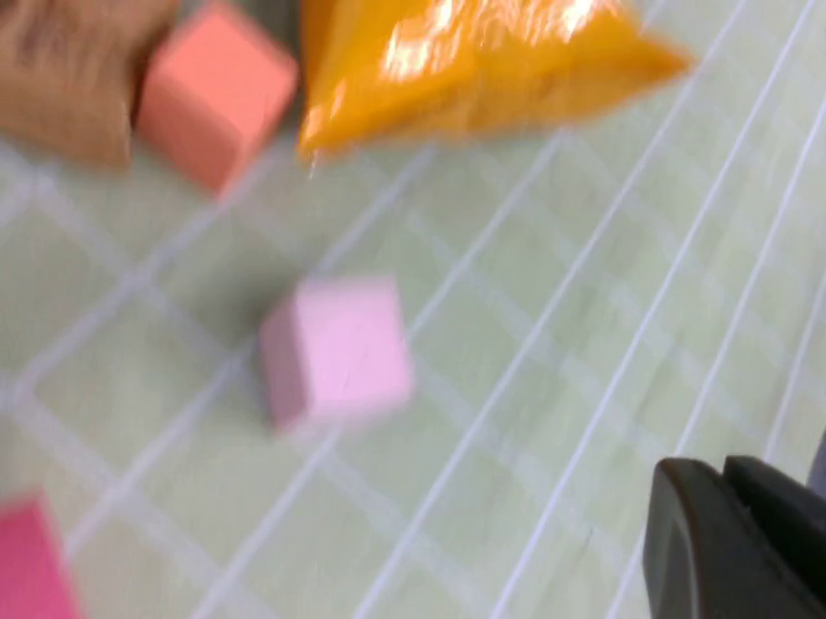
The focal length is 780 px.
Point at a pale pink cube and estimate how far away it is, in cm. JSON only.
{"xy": [338, 350], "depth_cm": 23.8}
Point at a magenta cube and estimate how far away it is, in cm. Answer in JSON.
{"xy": [26, 568], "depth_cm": 20.6}
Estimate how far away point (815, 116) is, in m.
0.505
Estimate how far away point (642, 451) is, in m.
0.326
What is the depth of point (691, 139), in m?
0.431
